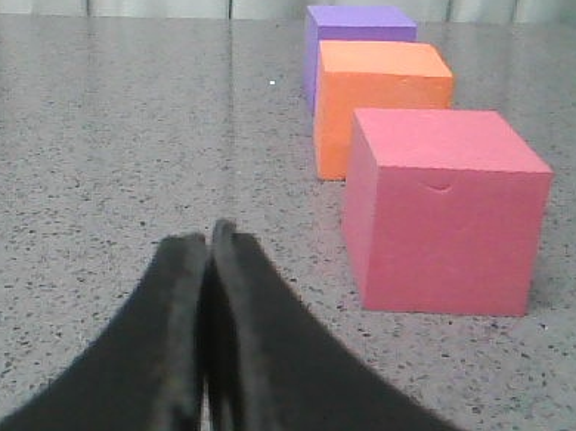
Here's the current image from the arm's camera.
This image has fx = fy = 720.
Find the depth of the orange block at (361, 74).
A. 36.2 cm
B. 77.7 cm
A. 36.2 cm
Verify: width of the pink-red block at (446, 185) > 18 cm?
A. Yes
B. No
B. No
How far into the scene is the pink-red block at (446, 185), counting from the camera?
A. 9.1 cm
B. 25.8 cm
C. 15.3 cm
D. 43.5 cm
B. 25.8 cm
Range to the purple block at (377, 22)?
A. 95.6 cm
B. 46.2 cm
B. 46.2 cm
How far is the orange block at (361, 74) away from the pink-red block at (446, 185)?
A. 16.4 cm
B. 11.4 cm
B. 11.4 cm
